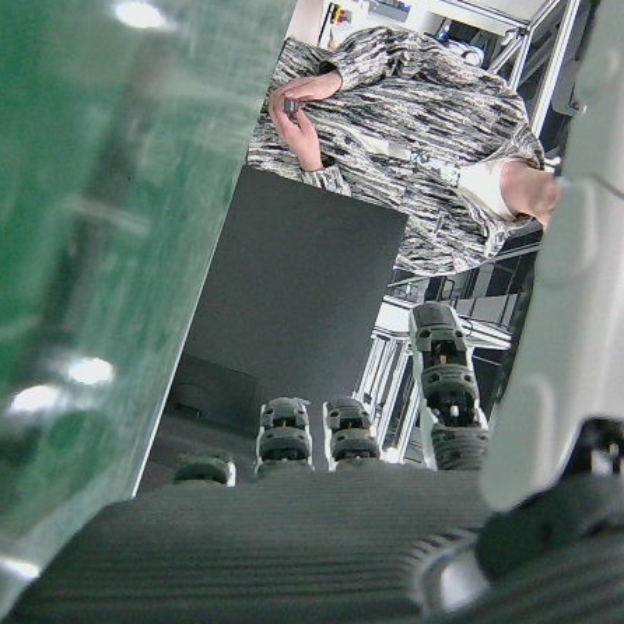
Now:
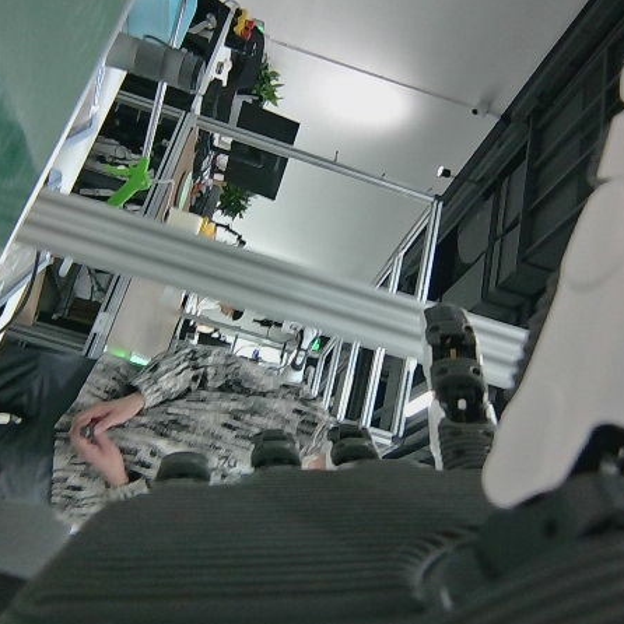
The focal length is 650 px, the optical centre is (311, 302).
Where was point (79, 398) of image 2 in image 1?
[275, 75]
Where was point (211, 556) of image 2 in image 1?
on the gripper
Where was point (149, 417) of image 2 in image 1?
[343, 102]
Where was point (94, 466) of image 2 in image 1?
[291, 148]
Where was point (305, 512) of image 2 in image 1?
on the gripper
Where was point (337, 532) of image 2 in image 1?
on the gripper
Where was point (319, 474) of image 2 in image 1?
on the gripper
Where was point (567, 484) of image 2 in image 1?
on the gripper
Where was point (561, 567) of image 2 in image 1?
on the gripper
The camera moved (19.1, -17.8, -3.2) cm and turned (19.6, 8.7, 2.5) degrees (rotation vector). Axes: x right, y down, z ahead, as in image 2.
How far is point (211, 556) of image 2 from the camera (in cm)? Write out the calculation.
Same point in image 1: it moves with the camera, so can't triangulate
Depth ≈ 8.4 cm
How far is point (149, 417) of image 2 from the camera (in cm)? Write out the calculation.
Same point in image 1: (343, 102)
Lens distortion: small
With the camera's turn undone = (343, 102) rotated by (-19.6, -8.7, -2.5) degrees = (240, 331)
Parallax in x = 240 - 149 = 91 px
Pixels from centre = 240 - 311 = -71 px
Depth = (focal length × move right - pixels from centre × move ahead) / parallax = (650 × 19.1 - (-71) × (-3.2)) / 91 = (12415 - 227.2) / 91 = 12187.8 / 91 = 133.9 cm
